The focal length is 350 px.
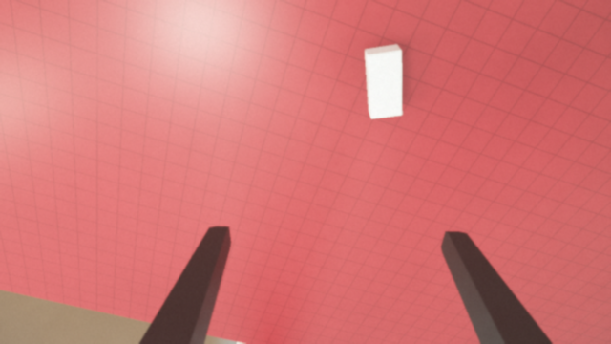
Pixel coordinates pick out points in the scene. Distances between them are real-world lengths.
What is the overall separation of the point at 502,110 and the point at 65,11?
0.273 m

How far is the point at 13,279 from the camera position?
33.3cm

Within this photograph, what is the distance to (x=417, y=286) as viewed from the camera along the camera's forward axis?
317 mm

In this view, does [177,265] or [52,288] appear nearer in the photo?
[177,265]

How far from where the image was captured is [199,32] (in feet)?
0.674

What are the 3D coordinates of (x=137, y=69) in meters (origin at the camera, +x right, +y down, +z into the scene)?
(-0.105, -0.065, 0.218)

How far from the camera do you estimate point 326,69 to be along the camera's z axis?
21.4 cm

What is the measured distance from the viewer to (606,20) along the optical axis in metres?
0.194

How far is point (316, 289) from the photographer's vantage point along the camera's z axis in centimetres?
32.4

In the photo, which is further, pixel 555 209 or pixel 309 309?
pixel 309 309

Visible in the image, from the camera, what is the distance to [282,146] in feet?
0.802

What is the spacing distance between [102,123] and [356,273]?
9.25 inches

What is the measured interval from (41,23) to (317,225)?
22.5cm

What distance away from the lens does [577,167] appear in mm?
245

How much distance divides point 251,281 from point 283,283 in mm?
29

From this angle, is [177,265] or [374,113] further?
[177,265]

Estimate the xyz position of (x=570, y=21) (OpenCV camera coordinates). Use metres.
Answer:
(0.149, -0.084, 0.195)
